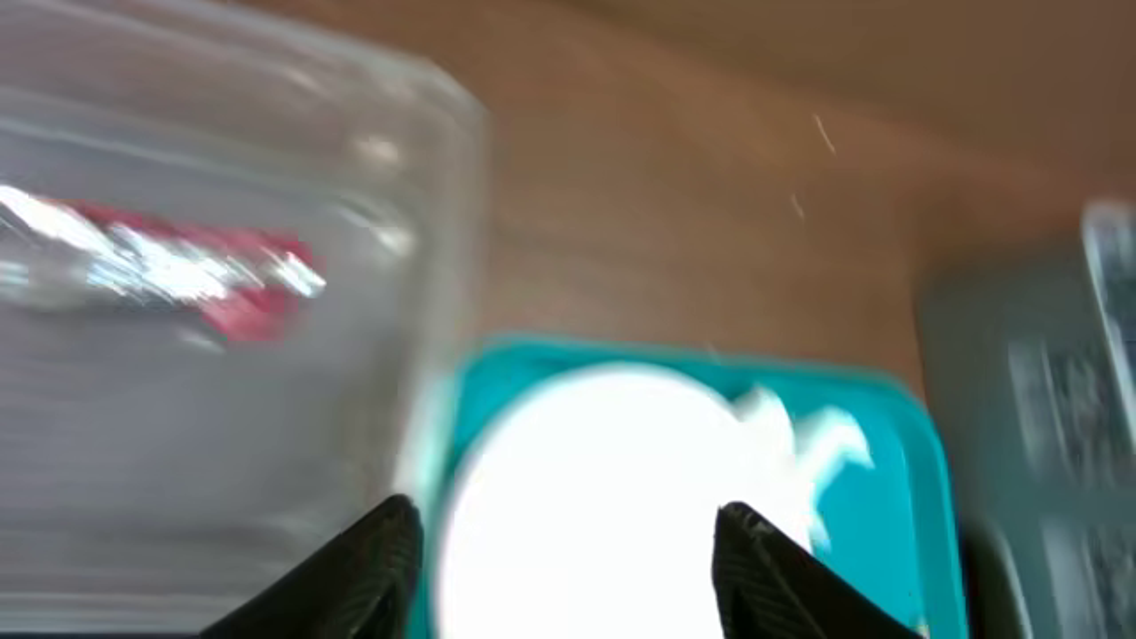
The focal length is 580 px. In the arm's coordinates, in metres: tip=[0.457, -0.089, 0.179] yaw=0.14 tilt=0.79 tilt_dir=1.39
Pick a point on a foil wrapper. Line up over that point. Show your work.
Foil wrapper: pixel (89, 254)
Going straight down, the gripper lands at: (446, 500)
Offset right in the picture ≈ -0.153 m
Offset up in the picture ≈ 0.096 m
Picture right, in the arm's axes = (cos(yaw), sin(yaw)) = (cos(0.14), sin(0.14)) = (0.990, 0.140)
Picture up, in the arm's axes = (-sin(yaw), cos(yaw)) = (-0.140, 0.990)
Move = offset right × picture right + offset up × picture up = -0.153 × (0.990, 0.140) + 0.096 × (-0.140, 0.990) = (-0.165, 0.074) m
Goal = tip + move = (0.457, -0.089) + (-0.165, 0.074) = (0.292, -0.015) m
Length of the move = √((-0.165)² + 0.074²) = 0.181 m
Already lined up (within 0.02 m)? 0.181 ≥ 0.02, so no
